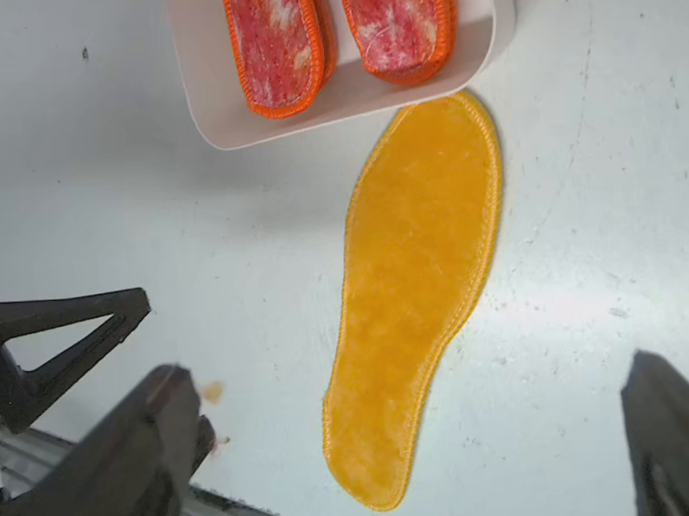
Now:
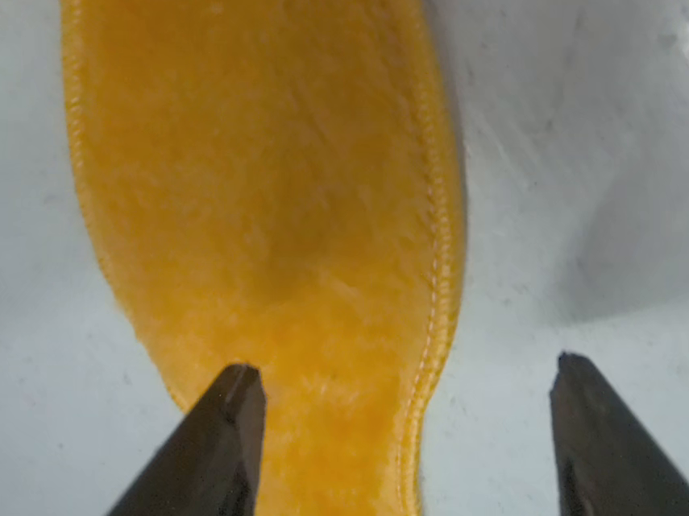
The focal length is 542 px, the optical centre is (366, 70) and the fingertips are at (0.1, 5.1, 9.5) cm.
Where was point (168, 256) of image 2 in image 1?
[363, 254]
